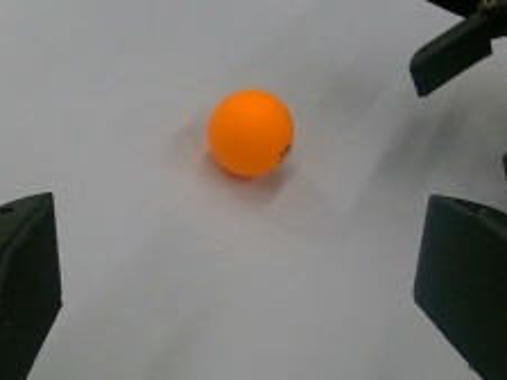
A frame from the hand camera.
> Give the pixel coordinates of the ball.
[252, 134]
